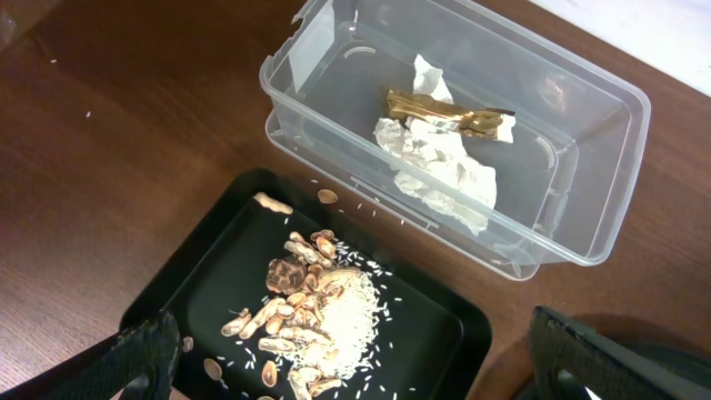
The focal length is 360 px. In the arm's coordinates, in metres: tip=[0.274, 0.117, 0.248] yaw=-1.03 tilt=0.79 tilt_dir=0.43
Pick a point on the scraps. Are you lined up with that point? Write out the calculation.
Scraps: pixel (322, 317)
Spot straight below the gripper: (325, 325)
Offset right in the picture ≈ -0.003 m
Offset up in the picture ≈ 0.007 m
Picture right, in the arm's axes = (cos(yaw), sin(yaw)) = (cos(-1.03), sin(-1.03)) = (0.515, -0.857)
Picture up, in the arm's axes = (-sin(yaw), cos(yaw)) = (0.857, 0.515)
Move = offset right × picture right + offset up × picture up = -0.003 × (0.515, -0.857) + 0.007 × (0.857, 0.515) = (0.004, 0.006) m
Target = tip + move = (0.274, 0.117) + (0.004, 0.006) = (0.278, 0.123) m
Length of the move = √(0.004² + 0.006²) = 0.007 m
Lined up (within 0.02 m)? 0.007 < 0.02, so yes
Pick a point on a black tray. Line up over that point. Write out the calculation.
Black tray: pixel (200, 256)
Spot straight below the gripper: (325, 325)
Offset right in the picture ≈ -0.118 m
Offset up in the picture ≈ 0.059 m
Picture right, in the arm's axes = (cos(yaw), sin(yaw)) = (cos(-1.03), sin(-1.03)) = (0.515, -0.857)
Picture up, in the arm's axes = (-sin(yaw), cos(yaw)) = (0.857, 0.515)
Move = offset right × picture right + offset up × picture up = -0.118 × (0.515, -0.857) + 0.059 × (0.857, 0.515) = (-0.010, 0.132) m
Target = tip + move = (0.274, 0.117) + (-0.010, 0.132) = (0.264, 0.249) m
Length of the move = √((-0.010)² + 0.132²) = 0.132 m
Lined up already (within 0.02 m)? 0.132 ≥ 0.02, so no
